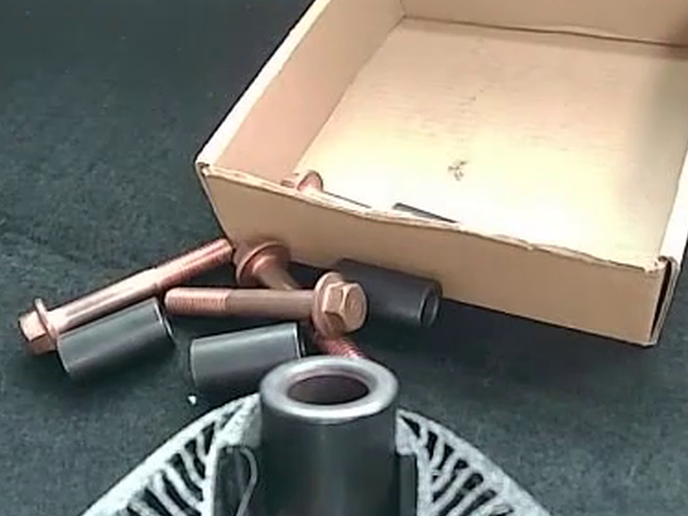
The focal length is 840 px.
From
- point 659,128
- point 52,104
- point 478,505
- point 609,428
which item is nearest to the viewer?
point 478,505

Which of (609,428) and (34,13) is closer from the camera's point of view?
(609,428)

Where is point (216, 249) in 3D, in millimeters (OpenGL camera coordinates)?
(-47, 3, -312)

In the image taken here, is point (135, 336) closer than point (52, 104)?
Yes

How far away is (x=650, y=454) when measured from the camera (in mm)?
243

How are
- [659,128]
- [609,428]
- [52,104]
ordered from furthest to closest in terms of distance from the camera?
[52,104] > [659,128] > [609,428]

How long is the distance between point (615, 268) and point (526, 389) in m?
0.05

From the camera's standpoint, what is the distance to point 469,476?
11.0 centimetres

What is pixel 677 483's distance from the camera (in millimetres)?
235

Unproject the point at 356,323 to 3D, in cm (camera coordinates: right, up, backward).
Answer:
(0.4, -2.2, -28.1)

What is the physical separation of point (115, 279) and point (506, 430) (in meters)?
0.17

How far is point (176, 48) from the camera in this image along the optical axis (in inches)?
17.64

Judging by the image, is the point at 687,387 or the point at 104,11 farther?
the point at 104,11

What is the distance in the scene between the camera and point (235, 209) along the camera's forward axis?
295 mm

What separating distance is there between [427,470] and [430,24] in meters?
0.31

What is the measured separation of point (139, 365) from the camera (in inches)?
11.65

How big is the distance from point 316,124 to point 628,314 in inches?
5.96

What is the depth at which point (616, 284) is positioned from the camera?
25.2cm

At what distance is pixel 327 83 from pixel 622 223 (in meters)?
0.13

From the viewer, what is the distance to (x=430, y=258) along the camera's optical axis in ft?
0.90

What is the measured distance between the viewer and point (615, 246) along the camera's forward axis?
287 mm

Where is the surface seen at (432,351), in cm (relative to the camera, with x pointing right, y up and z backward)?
(3.0, -3.2, -28.2)

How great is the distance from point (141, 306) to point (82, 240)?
0.08m
